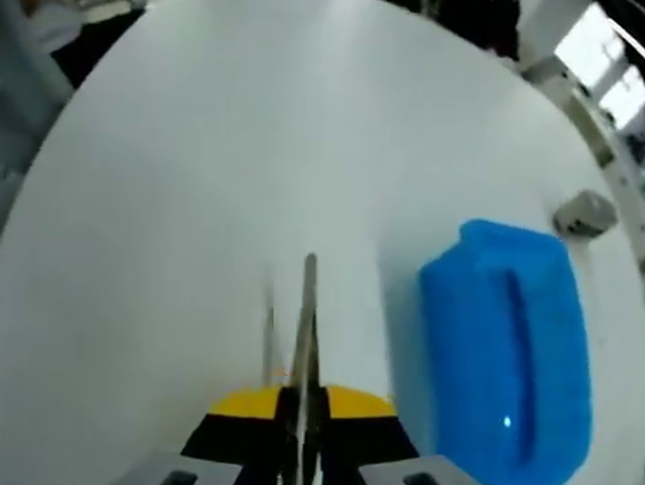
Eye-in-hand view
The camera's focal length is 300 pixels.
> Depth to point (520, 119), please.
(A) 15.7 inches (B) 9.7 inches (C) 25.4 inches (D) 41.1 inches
(A)
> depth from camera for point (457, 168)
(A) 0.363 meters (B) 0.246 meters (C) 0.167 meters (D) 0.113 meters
(B)
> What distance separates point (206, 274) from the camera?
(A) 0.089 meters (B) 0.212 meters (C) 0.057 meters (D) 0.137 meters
(D)
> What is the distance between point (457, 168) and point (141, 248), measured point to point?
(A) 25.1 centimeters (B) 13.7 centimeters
(A)
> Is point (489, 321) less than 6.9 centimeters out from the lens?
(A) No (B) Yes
(A)
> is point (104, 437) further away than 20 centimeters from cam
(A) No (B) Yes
(A)
